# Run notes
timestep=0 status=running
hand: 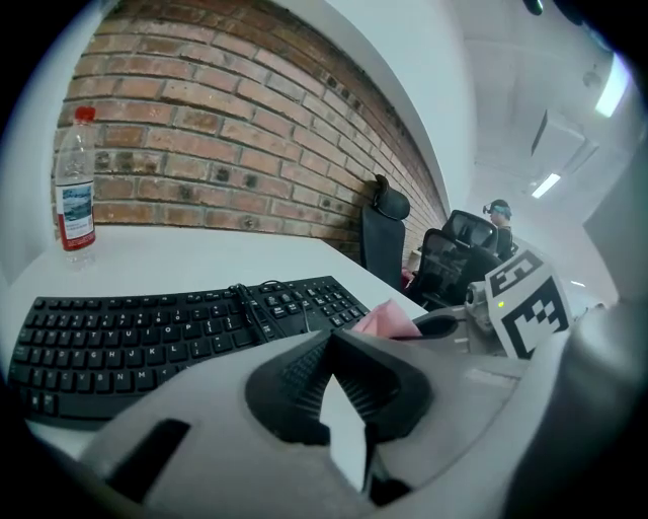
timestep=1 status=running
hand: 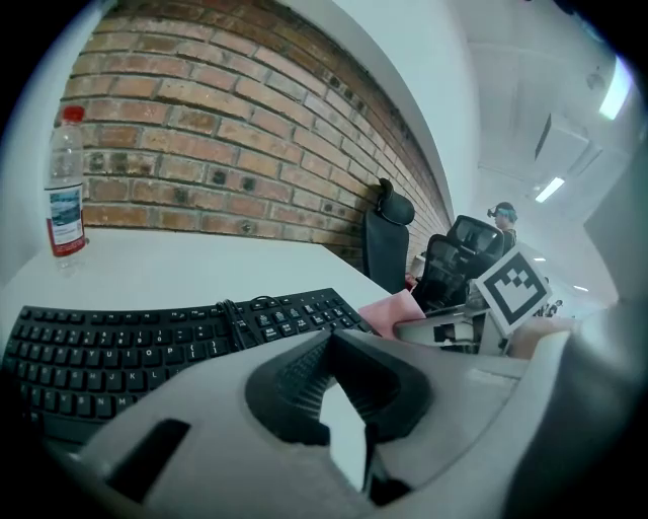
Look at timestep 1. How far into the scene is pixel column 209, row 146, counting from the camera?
10.0 inches
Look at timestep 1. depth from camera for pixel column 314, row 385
3.0 inches
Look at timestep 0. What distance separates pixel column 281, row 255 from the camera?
14.3 inches
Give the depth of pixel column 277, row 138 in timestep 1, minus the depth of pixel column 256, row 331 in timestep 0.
8.3 inches
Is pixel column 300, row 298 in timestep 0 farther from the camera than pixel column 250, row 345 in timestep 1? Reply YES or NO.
YES
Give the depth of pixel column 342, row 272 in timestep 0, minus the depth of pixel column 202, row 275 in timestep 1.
7.2 inches
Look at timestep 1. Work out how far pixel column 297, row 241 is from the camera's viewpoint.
21.3 inches
